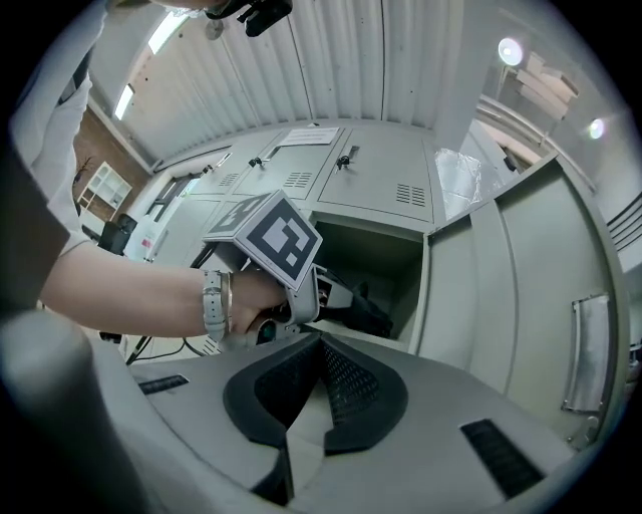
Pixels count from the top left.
Q1. What is the depth value of the pale strap at (212, 305)?
(A) 176 millimeters
(B) 305 millimeters
(C) 527 millimeters
(D) 102 millimeters
A1. D

Q2. Checking: how far is the spot at (267, 284) from my camera right now?
(A) 42 millimeters
(B) 74 millimeters
(C) 132 millimeters
A2. C

Q3. Checking: how far is the spot at (267, 284) from the pale strap at (212, 305)?
(A) 31 millimeters
(B) 20 millimeters
(C) 50 millimeters
A3. C

Q4. Does the camera see the spot at (224, 149) at a greater distance than the spot at (320, 122)?
(A) Yes
(B) No
A4. A

